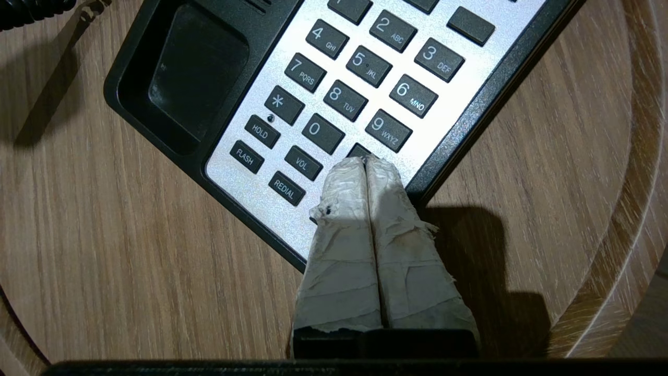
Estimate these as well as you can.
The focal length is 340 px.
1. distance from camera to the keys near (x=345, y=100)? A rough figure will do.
0.12 meters
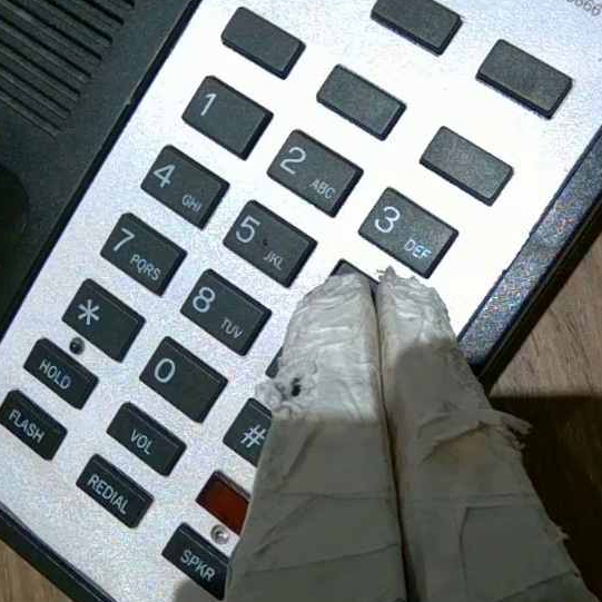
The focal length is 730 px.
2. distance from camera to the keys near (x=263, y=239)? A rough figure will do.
0.13 meters
